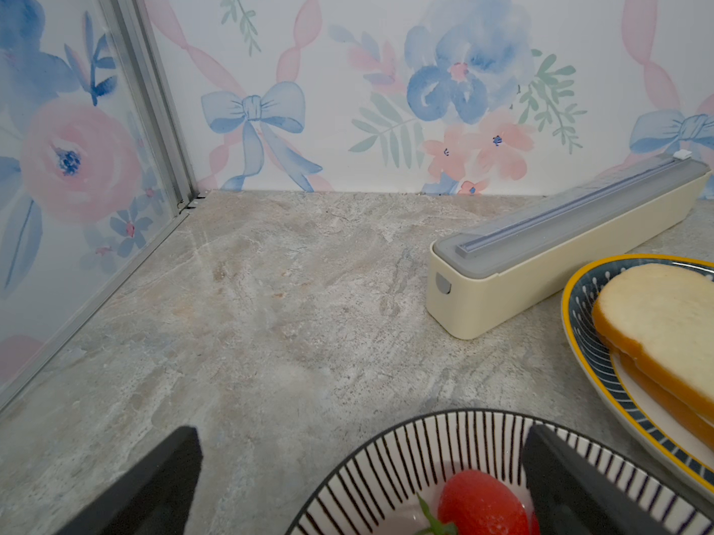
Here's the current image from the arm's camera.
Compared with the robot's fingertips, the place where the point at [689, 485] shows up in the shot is lower.
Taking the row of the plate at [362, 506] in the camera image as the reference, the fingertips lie above it.
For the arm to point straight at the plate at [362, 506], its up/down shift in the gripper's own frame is 83 millimetres down.
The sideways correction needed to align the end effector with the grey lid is 104 millimetres right.
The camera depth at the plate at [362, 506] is 156 millimetres.
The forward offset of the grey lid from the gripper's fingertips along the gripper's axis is 168 millimetres.
